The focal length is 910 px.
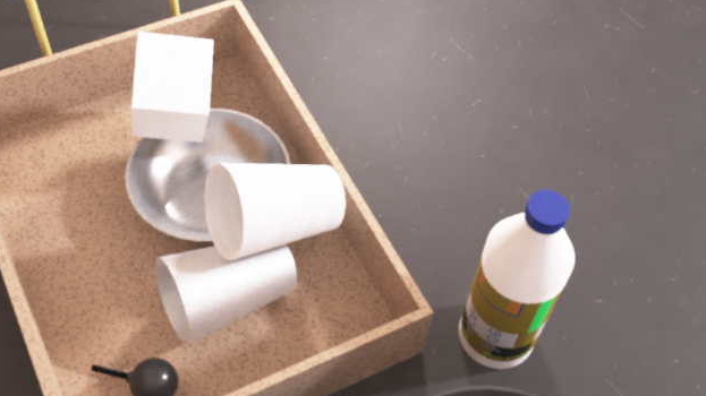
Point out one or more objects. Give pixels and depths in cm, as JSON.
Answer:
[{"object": "bottle", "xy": [518, 282], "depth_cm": 67.8}, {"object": "box", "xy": [171, 87], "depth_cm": 79.6}, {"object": "ball", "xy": [153, 381], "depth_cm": 72.9}]

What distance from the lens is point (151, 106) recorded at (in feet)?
2.58

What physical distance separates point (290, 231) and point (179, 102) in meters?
0.16

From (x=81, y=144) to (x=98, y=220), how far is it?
94mm

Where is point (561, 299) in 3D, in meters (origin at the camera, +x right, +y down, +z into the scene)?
(0.192, 0.093, 0.839)

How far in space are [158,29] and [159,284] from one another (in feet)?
0.88

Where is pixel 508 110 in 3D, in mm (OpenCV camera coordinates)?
(164, -93, 964)

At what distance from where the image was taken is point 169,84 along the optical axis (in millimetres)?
796

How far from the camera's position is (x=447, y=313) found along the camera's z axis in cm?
82.4

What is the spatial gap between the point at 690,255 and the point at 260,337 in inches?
16.42

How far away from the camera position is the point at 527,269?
672 mm

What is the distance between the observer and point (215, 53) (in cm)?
97.0

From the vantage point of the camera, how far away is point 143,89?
2.590 feet

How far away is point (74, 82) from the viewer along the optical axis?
90.5cm

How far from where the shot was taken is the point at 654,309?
2.749 ft
